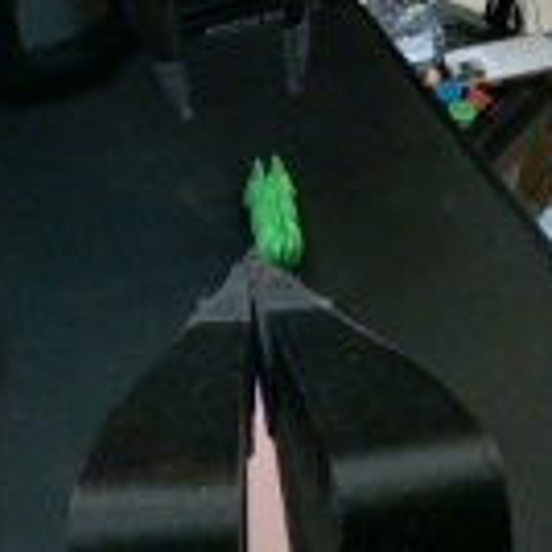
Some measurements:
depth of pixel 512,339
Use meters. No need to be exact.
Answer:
Approximately 0.40 meters
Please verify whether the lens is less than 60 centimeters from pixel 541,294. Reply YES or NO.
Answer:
YES
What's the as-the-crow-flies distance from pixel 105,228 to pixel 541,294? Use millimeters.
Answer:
Approximately 298 millimeters
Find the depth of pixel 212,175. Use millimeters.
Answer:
Approximately 497 millimeters
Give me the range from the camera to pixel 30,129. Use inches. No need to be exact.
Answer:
Approximately 21 inches
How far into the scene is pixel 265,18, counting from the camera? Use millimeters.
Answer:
Approximately 637 millimeters
